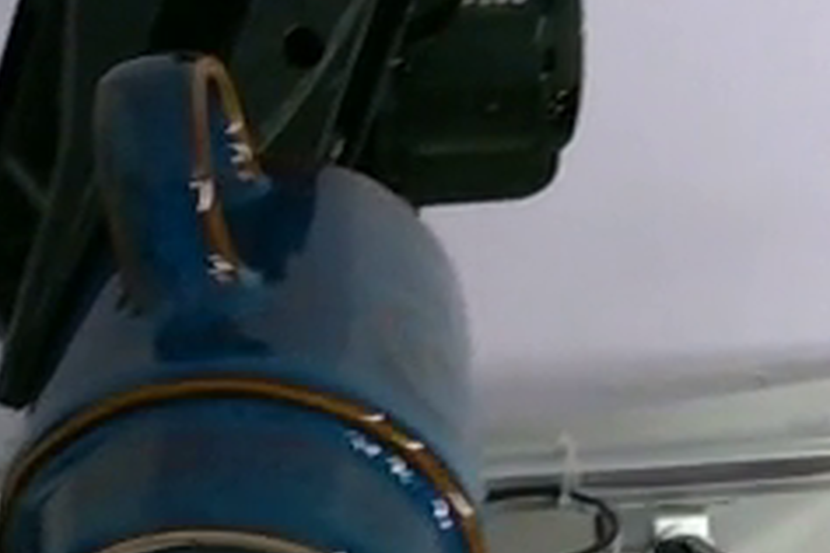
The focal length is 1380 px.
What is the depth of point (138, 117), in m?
0.174
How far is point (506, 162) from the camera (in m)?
0.360
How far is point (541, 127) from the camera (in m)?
0.350
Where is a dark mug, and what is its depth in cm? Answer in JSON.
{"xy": [243, 551], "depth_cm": 14.8}
